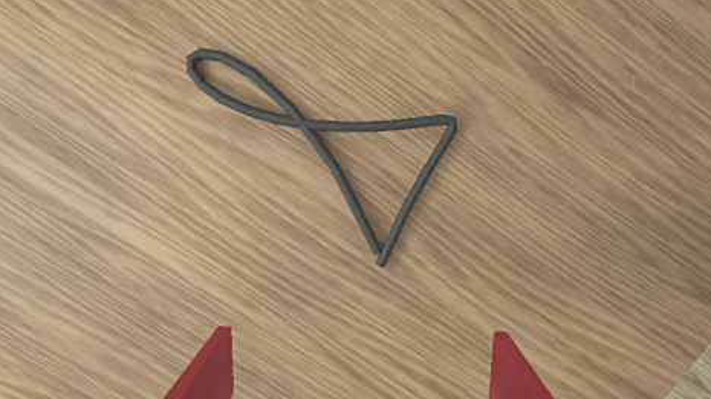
required lateral move for pixel [208, 277]	left
